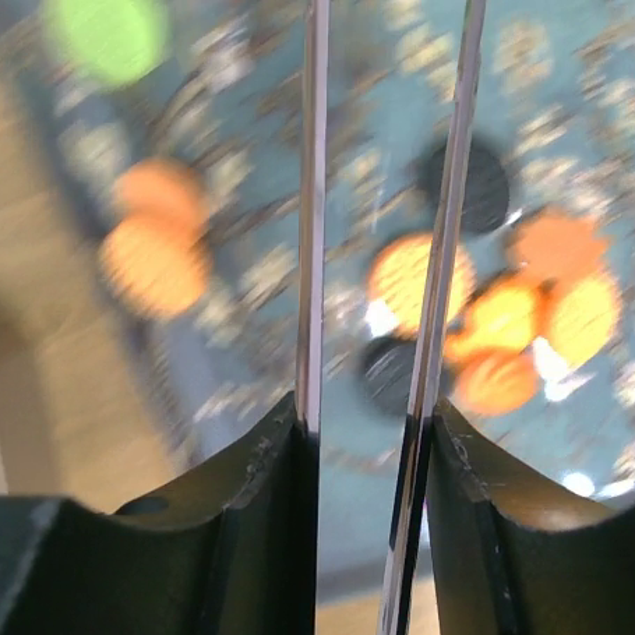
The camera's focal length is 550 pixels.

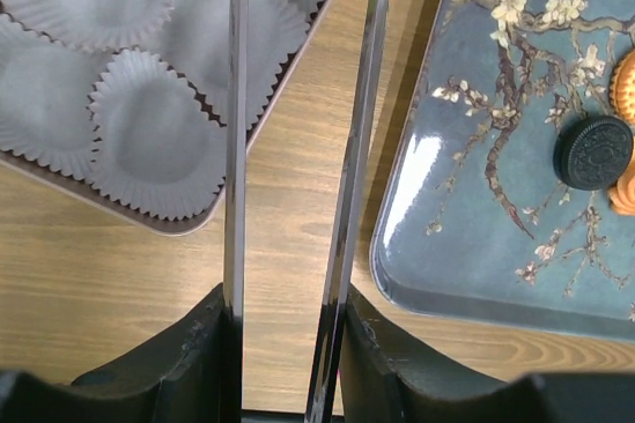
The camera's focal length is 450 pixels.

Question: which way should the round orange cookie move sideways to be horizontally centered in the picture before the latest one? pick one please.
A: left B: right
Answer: B

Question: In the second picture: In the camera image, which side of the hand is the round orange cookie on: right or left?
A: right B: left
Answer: A

